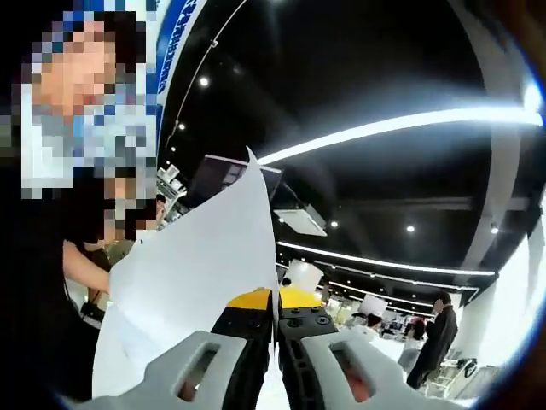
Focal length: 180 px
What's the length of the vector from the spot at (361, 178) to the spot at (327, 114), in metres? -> 1.098 metres.
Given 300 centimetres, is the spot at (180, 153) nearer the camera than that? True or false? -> False.
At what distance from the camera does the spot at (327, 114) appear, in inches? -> 75.5 inches.
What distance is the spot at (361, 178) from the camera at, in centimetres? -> 243.4 centimetres.
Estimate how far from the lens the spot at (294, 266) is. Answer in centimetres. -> 633.3 centimetres.
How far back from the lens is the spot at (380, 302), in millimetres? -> 2509 millimetres.
